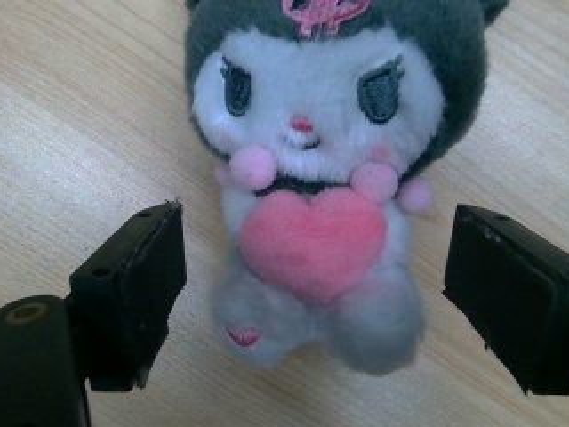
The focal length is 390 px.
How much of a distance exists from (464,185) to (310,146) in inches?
2.81

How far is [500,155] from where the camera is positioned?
12.8cm

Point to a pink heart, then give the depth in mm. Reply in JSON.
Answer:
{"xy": [315, 246], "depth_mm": 79}

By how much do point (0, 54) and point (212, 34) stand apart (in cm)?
8.4

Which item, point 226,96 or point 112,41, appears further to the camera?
point 112,41

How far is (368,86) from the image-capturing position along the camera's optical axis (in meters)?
0.078

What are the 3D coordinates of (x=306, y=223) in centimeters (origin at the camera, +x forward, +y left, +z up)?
(8.0, -0.5, -0.2)

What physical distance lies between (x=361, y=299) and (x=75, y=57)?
0.380ft

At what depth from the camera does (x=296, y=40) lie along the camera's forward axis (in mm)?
79

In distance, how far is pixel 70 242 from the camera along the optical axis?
0.427 ft

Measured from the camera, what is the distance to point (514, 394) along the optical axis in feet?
0.453

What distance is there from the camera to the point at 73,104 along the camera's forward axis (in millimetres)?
125

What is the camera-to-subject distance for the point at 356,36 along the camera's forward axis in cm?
7.6

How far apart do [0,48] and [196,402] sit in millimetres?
135

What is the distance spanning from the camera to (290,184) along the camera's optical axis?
0.086 metres

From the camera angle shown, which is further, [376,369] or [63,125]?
[63,125]

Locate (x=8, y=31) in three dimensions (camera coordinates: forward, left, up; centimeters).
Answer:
(12.2, 8.8, 5.8)
